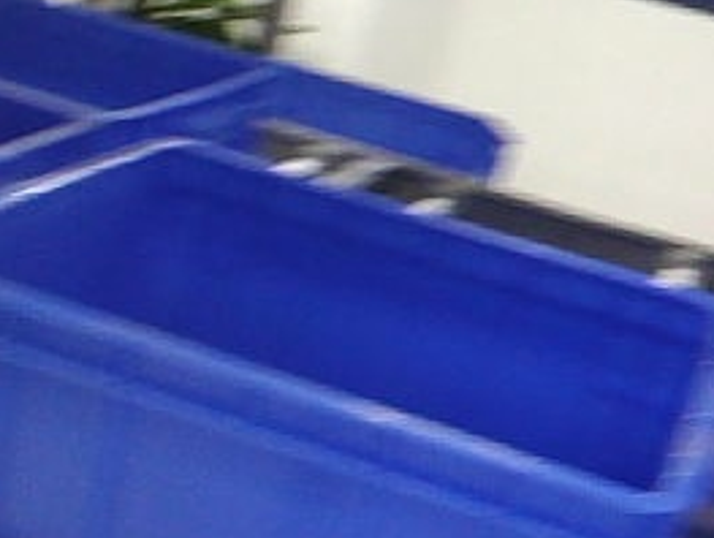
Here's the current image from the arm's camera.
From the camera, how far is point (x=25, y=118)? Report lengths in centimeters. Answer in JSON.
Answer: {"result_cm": 97.0}
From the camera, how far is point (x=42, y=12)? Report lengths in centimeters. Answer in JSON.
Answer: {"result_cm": 132.1}
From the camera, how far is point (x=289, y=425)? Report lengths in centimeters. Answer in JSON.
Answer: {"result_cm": 62.6}
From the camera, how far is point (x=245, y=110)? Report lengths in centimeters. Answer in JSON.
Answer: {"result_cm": 120.1}
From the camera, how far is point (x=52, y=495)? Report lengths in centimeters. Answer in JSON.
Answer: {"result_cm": 68.4}
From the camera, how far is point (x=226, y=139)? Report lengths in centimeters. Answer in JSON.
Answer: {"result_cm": 117.3}
